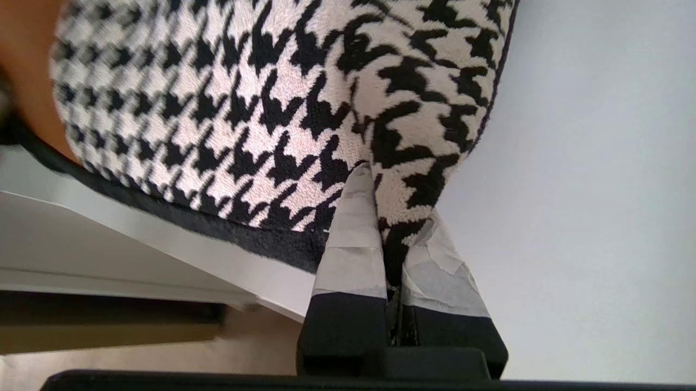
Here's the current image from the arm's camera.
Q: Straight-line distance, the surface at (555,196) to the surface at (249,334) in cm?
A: 85.4
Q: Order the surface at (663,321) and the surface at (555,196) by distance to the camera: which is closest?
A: surface at (663,321)
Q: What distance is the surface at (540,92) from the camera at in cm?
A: 22.6
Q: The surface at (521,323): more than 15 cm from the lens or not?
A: Yes.
